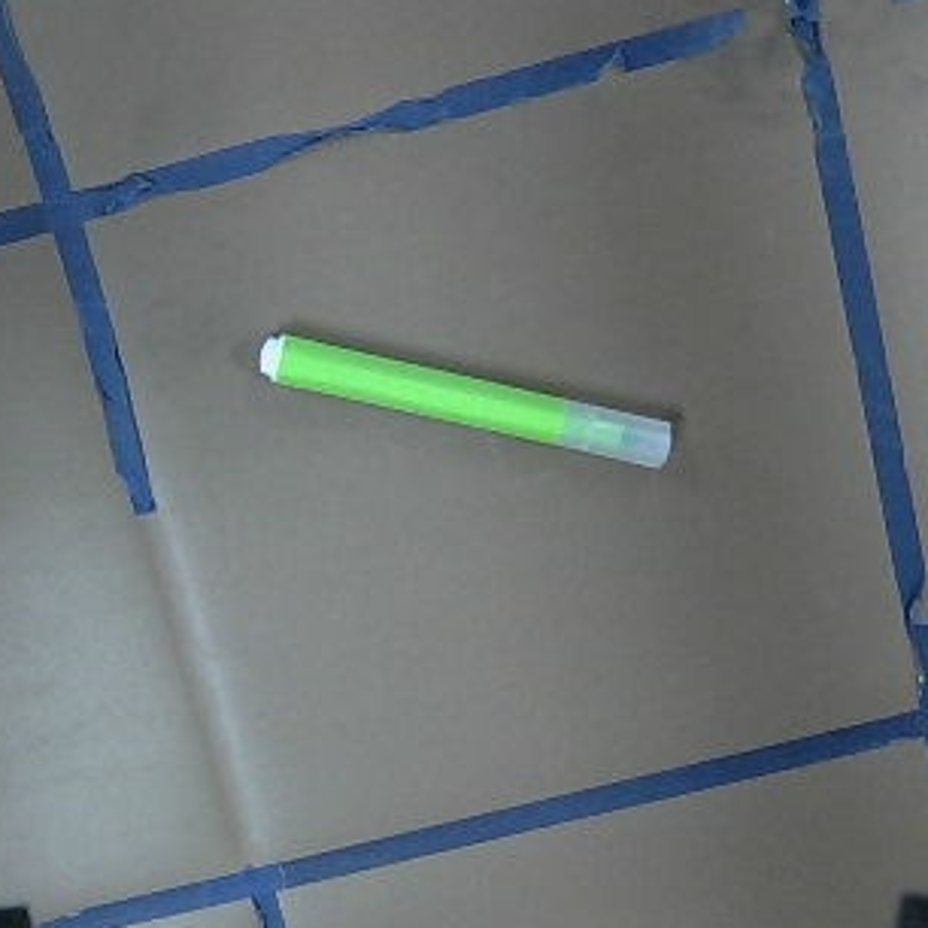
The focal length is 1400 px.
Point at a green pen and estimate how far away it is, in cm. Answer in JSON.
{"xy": [468, 395], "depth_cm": 44.4}
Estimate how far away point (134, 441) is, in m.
0.459
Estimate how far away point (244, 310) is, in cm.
45.1
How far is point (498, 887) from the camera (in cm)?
48.9
